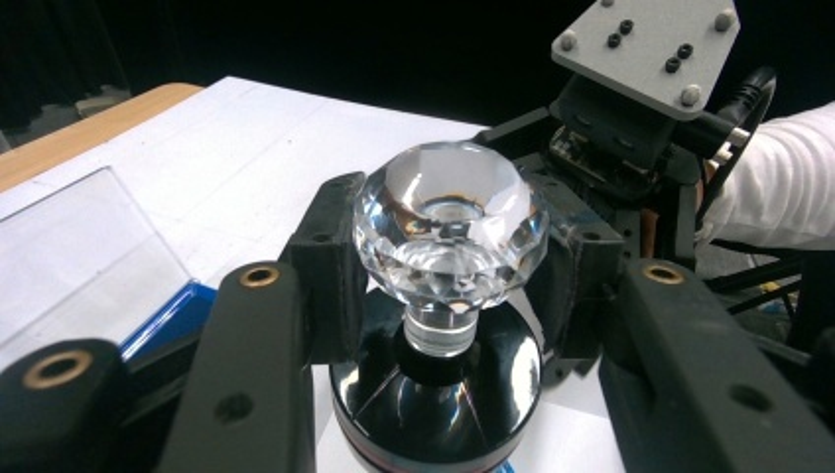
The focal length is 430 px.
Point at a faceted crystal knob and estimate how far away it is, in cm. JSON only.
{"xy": [449, 217], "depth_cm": 7.9}
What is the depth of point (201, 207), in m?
0.36
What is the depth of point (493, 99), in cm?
79.7
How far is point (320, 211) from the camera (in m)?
0.09
